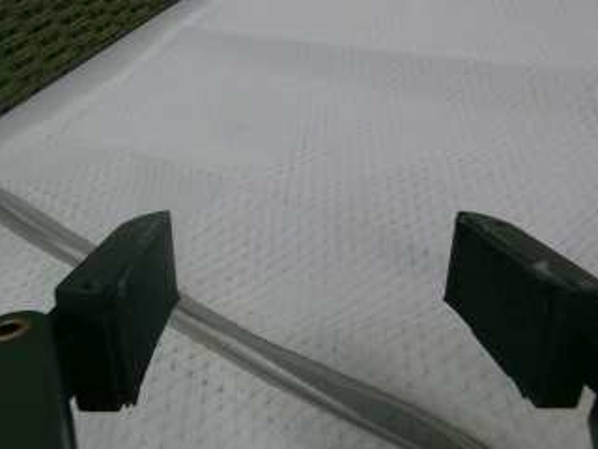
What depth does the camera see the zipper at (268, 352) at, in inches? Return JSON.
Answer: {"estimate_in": 6.3}
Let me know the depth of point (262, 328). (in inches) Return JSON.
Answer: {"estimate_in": 6.6}
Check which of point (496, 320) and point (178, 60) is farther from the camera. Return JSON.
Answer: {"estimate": "point (178, 60)"}
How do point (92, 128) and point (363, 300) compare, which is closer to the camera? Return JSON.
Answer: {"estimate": "point (363, 300)"}
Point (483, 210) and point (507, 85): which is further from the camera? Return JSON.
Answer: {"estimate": "point (507, 85)"}
